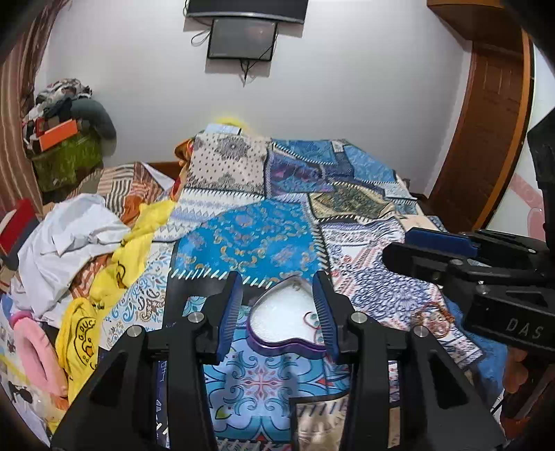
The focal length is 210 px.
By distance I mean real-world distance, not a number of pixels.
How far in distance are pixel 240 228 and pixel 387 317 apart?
9.82 inches

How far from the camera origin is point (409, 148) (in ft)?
5.366

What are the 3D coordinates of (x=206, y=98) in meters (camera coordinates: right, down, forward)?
(-0.474, -0.824, 1.171)

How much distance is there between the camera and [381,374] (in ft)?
0.156

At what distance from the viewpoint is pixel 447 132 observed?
154.0 centimetres

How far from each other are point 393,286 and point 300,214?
0.249 metres

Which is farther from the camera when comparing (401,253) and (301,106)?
(301,106)

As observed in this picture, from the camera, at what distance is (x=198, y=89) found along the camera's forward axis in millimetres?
1120

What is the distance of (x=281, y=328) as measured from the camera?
0.204m

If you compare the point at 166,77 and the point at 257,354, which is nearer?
the point at 257,354

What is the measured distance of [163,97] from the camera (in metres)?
1.089

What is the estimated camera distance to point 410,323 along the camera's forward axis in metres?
0.198

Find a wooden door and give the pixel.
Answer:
[486, 132]

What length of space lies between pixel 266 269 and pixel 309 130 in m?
1.393

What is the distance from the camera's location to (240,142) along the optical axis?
1.972ft

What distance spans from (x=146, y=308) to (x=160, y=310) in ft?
0.068

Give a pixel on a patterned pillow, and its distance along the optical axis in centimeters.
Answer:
(229,163), 56.3 centimeters

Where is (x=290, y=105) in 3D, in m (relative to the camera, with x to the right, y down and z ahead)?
(0.081, -0.811, 1.306)

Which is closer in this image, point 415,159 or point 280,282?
point 280,282

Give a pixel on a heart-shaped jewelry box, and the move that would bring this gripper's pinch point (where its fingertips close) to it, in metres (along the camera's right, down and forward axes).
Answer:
(278, 343), offset (0.000, 0.080, 0.051)
